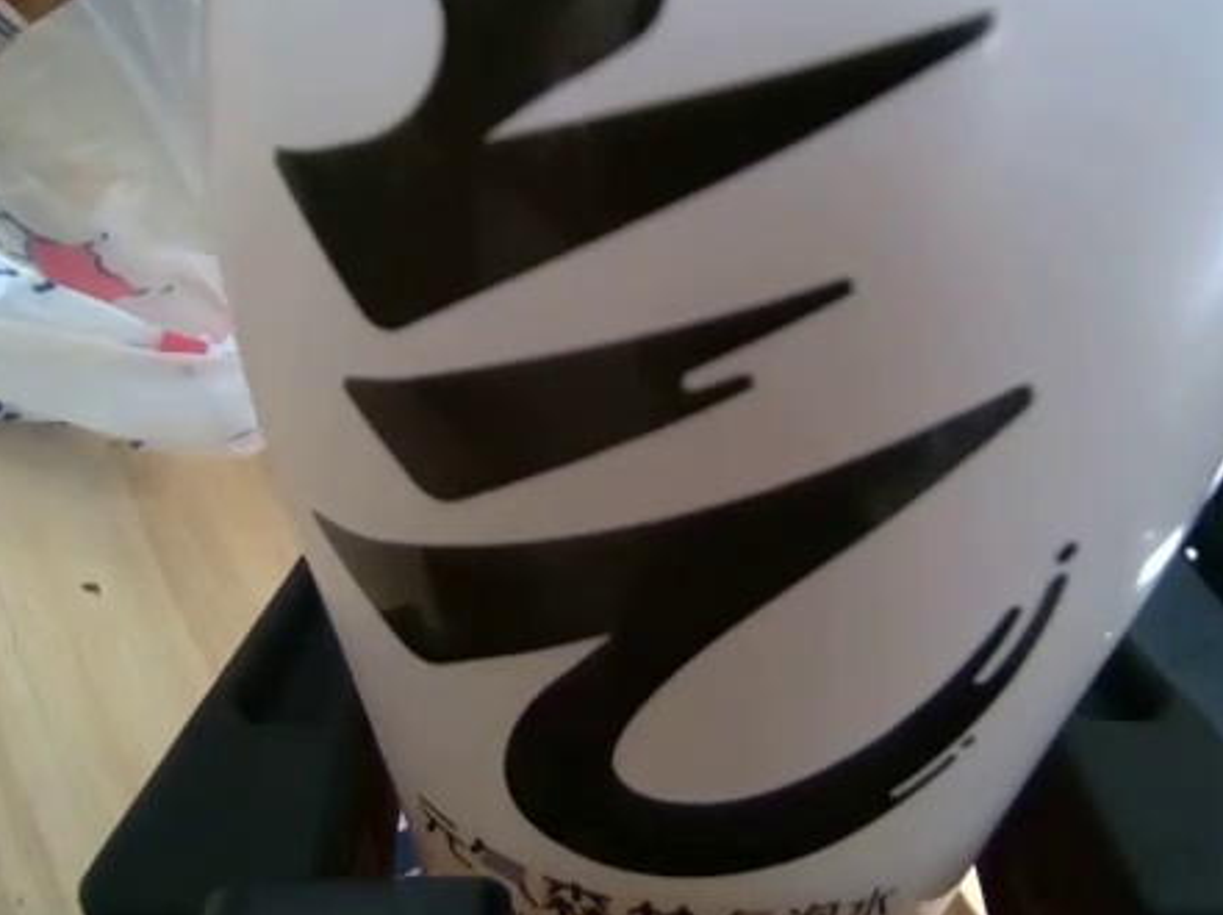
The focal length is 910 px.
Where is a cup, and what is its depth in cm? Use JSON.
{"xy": [769, 403], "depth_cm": 5.1}
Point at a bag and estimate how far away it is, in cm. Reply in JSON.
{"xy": [23, 295], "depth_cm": 21.7}
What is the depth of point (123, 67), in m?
0.38
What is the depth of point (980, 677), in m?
0.06
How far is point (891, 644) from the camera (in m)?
0.06
